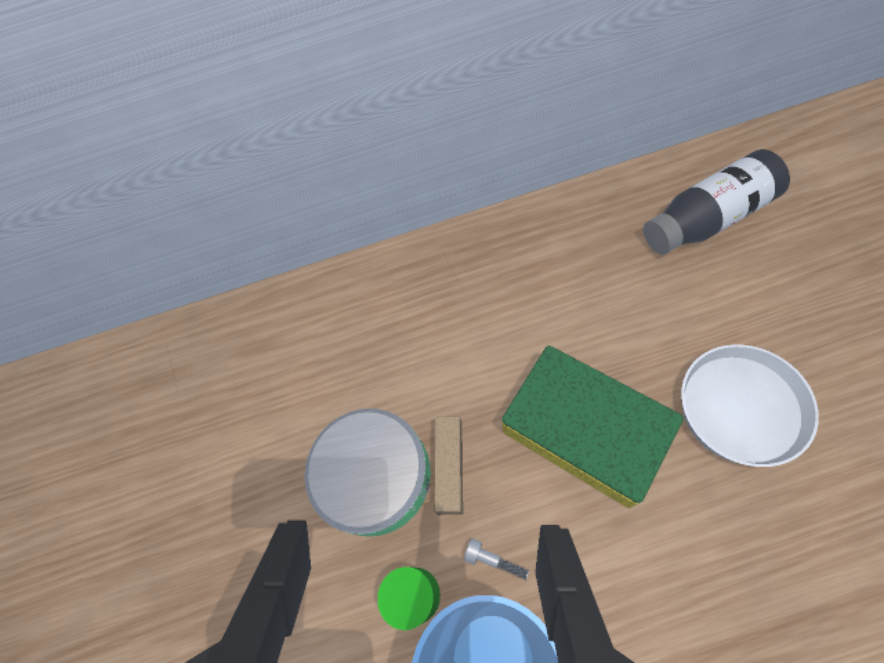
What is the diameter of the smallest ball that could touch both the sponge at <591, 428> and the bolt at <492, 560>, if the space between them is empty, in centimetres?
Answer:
~7.0 cm.
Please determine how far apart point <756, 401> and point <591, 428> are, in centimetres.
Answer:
~12.8 cm.
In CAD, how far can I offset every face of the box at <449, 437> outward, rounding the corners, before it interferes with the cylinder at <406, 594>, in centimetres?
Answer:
~3.6 cm.
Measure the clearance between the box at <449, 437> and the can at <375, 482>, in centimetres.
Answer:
~0.5 cm.
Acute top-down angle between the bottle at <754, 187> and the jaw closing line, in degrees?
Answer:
~31°.
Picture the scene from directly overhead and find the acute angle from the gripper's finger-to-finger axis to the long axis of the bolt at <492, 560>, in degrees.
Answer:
~21°.
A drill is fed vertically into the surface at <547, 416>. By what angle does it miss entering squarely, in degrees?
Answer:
~0°.
